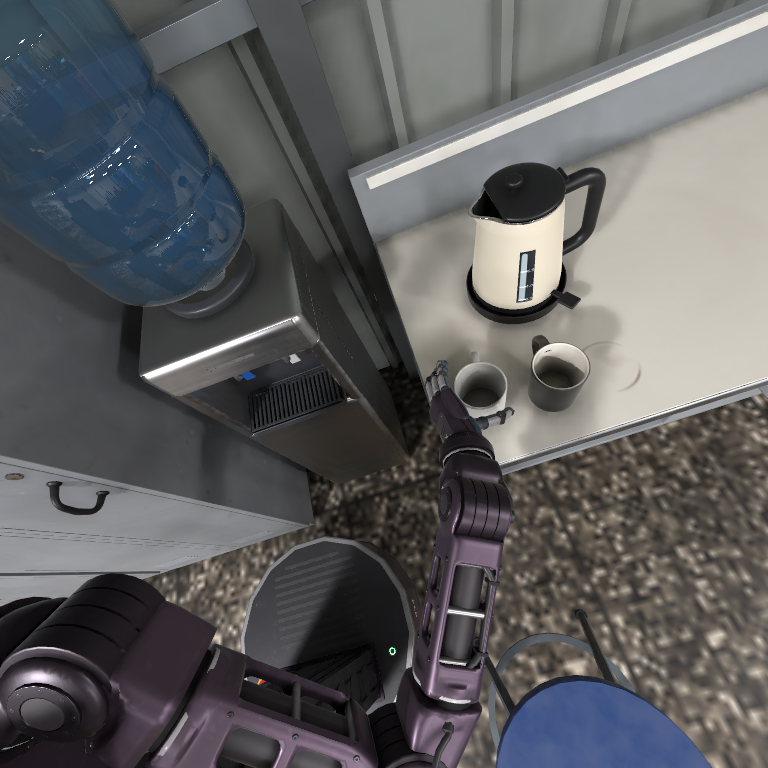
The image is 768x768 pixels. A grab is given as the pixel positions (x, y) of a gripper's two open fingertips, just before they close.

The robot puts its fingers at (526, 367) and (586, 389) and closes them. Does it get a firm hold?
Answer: Yes

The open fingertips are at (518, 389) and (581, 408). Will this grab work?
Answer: No

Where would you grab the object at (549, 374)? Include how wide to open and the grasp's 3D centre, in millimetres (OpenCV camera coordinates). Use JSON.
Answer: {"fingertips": [[524, 379], [582, 396]], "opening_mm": 90, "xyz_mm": [275, 6, 624]}

